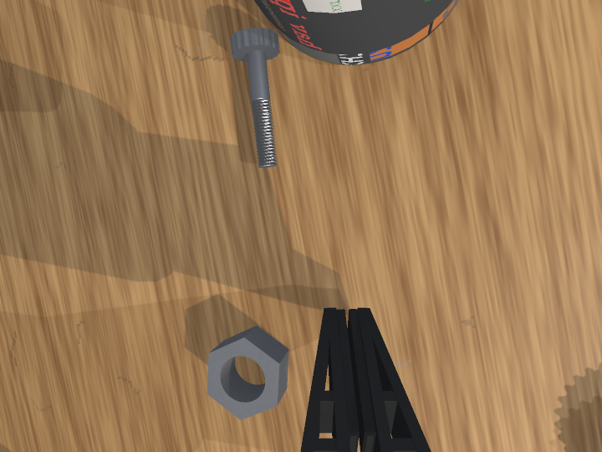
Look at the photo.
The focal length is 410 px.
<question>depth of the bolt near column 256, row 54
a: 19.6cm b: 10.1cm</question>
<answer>b: 10.1cm</answer>
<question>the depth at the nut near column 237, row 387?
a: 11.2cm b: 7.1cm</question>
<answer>a: 11.2cm</answer>
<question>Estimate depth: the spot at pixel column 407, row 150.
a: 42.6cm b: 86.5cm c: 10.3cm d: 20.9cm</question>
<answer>c: 10.3cm</answer>
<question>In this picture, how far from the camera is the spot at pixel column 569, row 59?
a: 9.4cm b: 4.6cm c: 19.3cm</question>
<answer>a: 9.4cm</answer>
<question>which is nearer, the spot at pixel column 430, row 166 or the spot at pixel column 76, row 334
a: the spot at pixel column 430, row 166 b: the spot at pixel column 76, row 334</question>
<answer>a: the spot at pixel column 430, row 166</answer>
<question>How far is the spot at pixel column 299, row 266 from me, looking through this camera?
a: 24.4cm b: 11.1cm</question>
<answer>b: 11.1cm</answer>
